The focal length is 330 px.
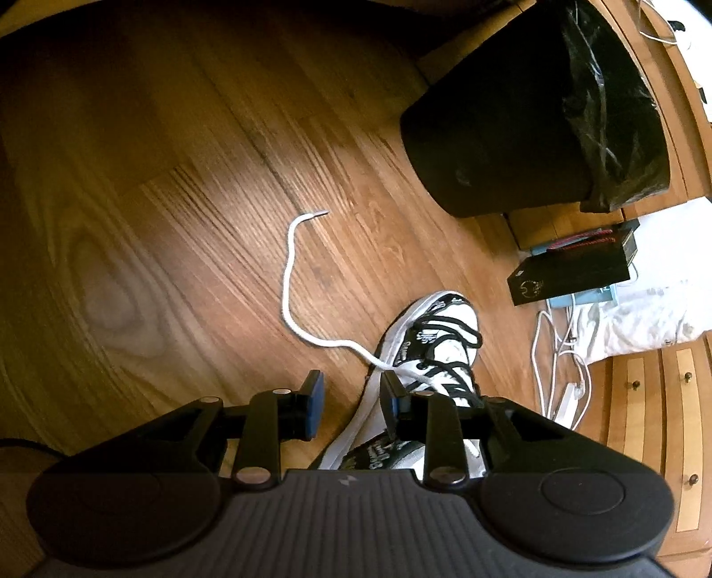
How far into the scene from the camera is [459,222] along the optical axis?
1.535 ft

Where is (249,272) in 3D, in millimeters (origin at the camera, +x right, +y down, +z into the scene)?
(-74, -18, 232)

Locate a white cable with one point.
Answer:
(556, 356)

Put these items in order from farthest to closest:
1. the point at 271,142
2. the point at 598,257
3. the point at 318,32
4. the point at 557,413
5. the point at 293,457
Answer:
the point at 557,413 → the point at 598,257 → the point at 318,32 → the point at 271,142 → the point at 293,457

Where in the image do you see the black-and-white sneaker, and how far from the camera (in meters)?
[441,351], 0.255 meters

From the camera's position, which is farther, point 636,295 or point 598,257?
point 636,295

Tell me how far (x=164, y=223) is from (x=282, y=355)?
4.99 inches

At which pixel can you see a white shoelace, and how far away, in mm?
(287, 275), 251 mm

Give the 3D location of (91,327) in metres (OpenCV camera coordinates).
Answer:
(-0.153, 0.017, 0.152)

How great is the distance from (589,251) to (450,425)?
0.540m

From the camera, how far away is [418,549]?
3.9 centimetres

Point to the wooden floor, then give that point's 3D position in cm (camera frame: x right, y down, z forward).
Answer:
[178,200], at (-12.1, -6.8, 20.3)

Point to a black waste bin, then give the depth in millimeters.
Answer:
[512, 125], 290 millimeters

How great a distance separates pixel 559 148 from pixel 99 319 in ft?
1.371

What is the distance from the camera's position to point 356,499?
0.052m

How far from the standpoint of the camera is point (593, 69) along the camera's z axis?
177 millimetres

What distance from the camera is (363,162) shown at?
13.55 inches

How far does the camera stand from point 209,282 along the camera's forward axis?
0.210m

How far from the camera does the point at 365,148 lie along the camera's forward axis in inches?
13.89

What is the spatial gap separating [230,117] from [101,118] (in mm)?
112

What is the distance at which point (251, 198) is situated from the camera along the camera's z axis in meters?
0.244

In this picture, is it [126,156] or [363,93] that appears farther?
[363,93]
